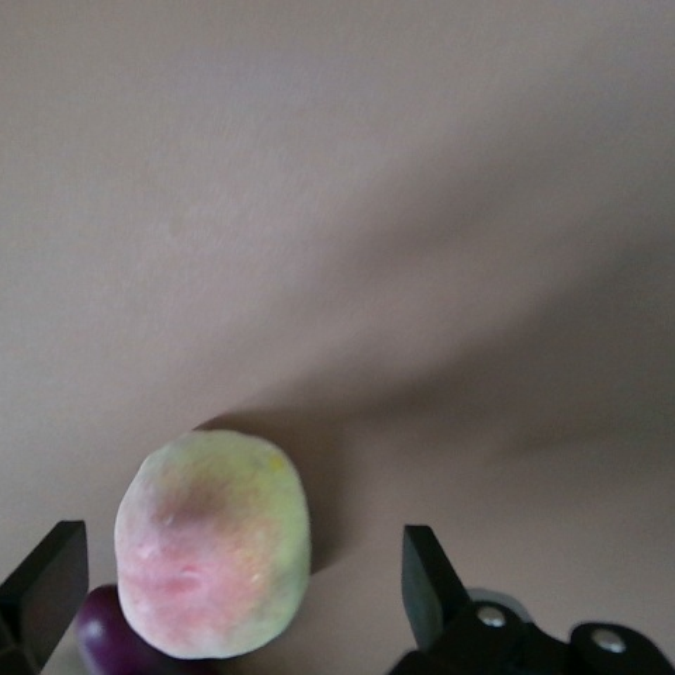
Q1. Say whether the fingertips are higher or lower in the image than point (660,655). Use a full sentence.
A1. The fingertips are higher in the image.

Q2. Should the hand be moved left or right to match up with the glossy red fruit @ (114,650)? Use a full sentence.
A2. The lateral correction needed for the glossy red fruit @ (114,650) is to the left.

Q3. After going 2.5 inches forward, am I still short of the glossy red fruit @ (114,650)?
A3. No.

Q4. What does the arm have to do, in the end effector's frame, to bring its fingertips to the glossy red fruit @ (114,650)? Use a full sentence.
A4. Measured from the fingertips in the gripper frame, the glossy red fruit @ (114,650) lies 2.2 inches left, 2.6 inches down and 1.5 inches forward.

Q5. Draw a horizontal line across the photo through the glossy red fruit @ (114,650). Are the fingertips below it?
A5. No.

